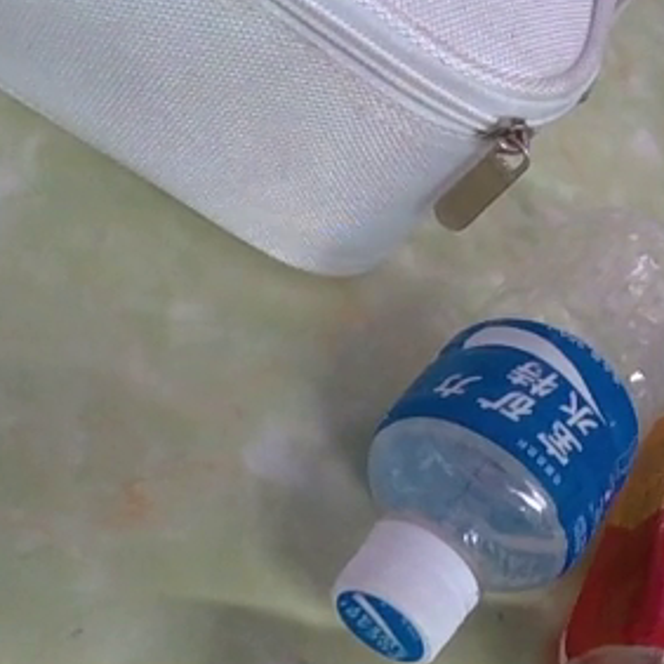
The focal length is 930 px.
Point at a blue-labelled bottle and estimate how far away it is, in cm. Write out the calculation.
Location: (502, 457)
Opposite edges: (422, 374), (610, 499)
Span in the image = sqrt((610 - 422)^2 + (499 - 374)^2) = 226 px
Actual span ≈ 5.9 cm
Distance from the camera = focal length * actual span / span in the image = 930 * 5.9 / 226 = 24.3 cm
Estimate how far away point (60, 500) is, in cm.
21.9
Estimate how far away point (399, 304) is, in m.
0.30
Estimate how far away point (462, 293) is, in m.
0.32
